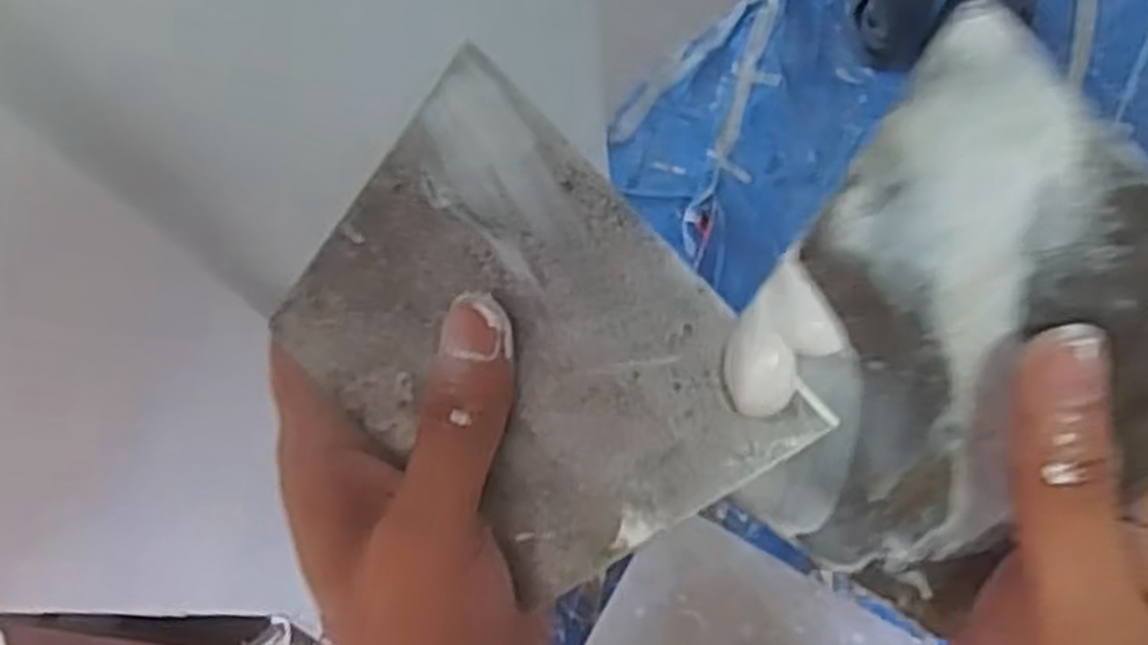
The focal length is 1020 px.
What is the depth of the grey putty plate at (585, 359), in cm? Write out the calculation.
Opposite edges: (460, 46), (831, 431)
Real size: about 14.9 cm
Apparent size = sqrt((831 - 460)^2 + (431 - 46)^2) = 535 px
Depth = focal length * real size / apparent size = 1020 * 14.9 / 535 = 28.4 cm
